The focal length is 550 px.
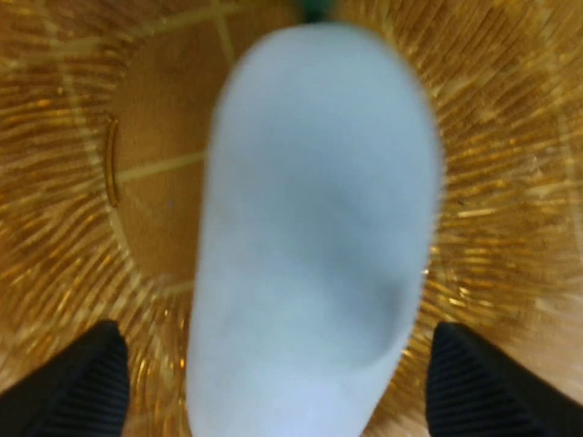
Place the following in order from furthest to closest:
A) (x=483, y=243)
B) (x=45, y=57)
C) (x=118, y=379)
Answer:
1. (x=483, y=243)
2. (x=45, y=57)
3. (x=118, y=379)

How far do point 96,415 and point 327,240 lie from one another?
0.179 feet

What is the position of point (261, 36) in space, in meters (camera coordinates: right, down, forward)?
(-0.009, -0.052, 0.157)

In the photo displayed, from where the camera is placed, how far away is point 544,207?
0.172 m

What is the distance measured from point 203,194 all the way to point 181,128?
2.0 cm

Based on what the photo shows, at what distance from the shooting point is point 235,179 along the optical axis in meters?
0.115

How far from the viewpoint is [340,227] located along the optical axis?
0.112 metres

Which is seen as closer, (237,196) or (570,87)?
(237,196)

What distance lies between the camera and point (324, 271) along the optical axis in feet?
0.370

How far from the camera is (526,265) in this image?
0.573ft

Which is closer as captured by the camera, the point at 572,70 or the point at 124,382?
the point at 124,382

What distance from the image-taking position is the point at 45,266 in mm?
158

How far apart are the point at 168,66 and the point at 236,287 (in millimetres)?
73

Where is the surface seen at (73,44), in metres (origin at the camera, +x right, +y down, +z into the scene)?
(-0.060, -0.048, 0.150)

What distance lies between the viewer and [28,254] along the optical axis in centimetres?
15.7

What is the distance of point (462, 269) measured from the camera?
173 mm

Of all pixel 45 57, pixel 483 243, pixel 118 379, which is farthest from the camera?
pixel 483 243

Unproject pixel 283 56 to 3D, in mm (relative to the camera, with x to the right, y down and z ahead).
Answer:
(-2, -33, 114)

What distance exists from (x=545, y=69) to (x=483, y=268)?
6.1 centimetres

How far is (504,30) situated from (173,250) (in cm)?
11.6

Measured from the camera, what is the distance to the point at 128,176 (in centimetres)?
15.8

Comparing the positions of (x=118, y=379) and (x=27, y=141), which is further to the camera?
(x=27, y=141)

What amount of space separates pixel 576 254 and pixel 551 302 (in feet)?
0.055
